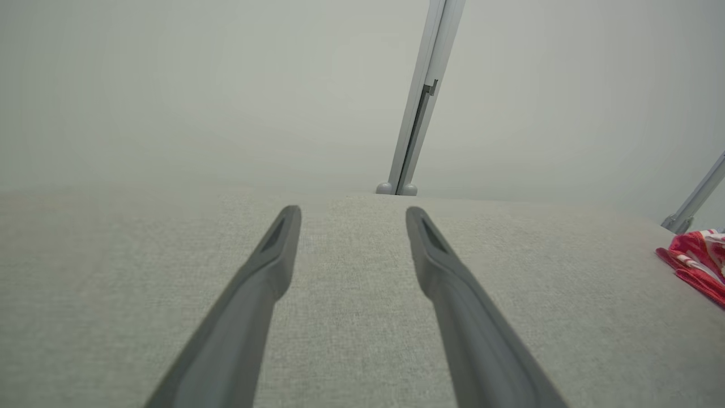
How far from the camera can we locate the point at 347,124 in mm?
627

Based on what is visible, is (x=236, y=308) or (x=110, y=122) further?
(x=110, y=122)

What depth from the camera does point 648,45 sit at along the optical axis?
2.055ft

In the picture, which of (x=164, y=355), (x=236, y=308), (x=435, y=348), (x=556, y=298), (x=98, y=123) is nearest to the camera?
(x=236, y=308)

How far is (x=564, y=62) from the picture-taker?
625mm

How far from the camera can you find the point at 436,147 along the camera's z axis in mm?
691

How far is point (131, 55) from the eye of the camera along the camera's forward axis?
501mm

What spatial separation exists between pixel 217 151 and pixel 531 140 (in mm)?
769

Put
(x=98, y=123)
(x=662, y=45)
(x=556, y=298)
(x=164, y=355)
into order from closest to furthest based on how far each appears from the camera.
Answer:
(x=164, y=355), (x=556, y=298), (x=98, y=123), (x=662, y=45)

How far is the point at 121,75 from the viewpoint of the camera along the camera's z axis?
20.27 inches

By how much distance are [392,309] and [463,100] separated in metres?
0.559

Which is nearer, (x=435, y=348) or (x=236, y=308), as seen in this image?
(x=236, y=308)

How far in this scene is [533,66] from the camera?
62.0 centimetres

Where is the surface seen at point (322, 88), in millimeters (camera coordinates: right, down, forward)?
(-85, -224, 581)

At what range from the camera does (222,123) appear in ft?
1.926

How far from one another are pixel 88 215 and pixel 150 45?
0.384 meters

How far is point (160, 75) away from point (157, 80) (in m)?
0.013

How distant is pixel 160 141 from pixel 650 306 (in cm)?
82.8

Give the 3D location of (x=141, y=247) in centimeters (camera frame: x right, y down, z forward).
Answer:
(-20.2, 4.8, 24.8)

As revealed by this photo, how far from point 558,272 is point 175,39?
2.302 feet

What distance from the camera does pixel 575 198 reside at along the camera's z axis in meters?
0.840

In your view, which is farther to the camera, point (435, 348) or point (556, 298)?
point (556, 298)

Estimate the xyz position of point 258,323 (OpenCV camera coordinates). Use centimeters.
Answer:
(-2.6, 3.2, 6.8)
